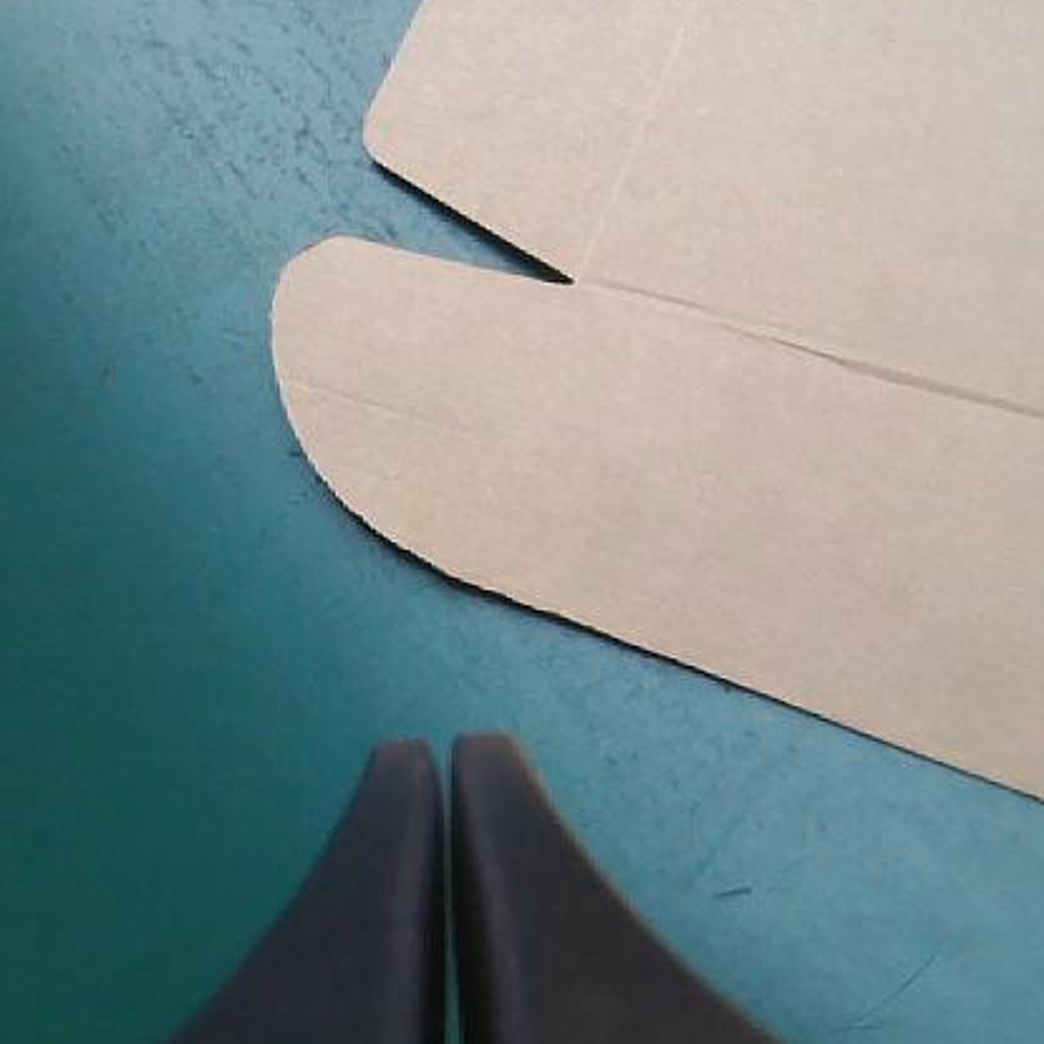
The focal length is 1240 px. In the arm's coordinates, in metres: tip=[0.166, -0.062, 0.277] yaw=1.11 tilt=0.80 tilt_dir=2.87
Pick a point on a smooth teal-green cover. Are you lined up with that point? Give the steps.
Smooth teal-green cover: at (21, 654)
Spot straight below the gripper: (604, 974)
Gap right in the picture ≈ -0.172 m
Gap up in the picture ≈ 0.099 m
Picture right, in the arm's axes = (cos(yaw), sin(yaw)) = (cos(1.11), sin(1.11)) = (0.445, 0.896)
Picture up, in the arm's axes = (-sin(yaw), cos(yaw)) = (-0.896, 0.445)
Move = gap right × picture right + gap up × picture up = -0.172 × (0.445, 0.896) + 0.099 × (-0.896, 0.445) = (-0.165, -0.110) m
New position = tip + move = (0.166, -0.062) + (-0.165, -0.110) = (0.001, -0.172) m
Length of the move = √((-0.165)² + (-0.110)²) = 0.198 m
Lined up (within 0.02 m)? 0.198 ≥ 0.02, so no
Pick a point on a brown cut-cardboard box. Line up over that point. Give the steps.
Brown cut-cardboard box: at (868, 429)
Spot straight below the gripper: (604, 974)
Gap right in the picture ≈ 0.084 m
Gap up in the picture ≈ 0.137 m
Picture right, in the arm's axes = (cos(yaw), sin(yaw)) = (cos(1.11), sin(1.11)) = (0.445, 0.896)
Picture up, in the arm's axes = (-sin(yaw), cos(yaw)) = (-0.896, 0.445)
Move = gap right × picture right + gap up × picture up = 0.084 × (0.445, 0.896) + 0.137 × (-0.896, 0.445) = (-0.085, 0.136) m
New position = tip + move = (0.166, -0.062) + (-0.085, 0.136) = (0.081, 0.074) m
Length of the move = √((-0.085)² + 0.136²) = 0.160 m
Lined up before moving (within 0.02 m)? 0.160 ≥ 0.02, so no
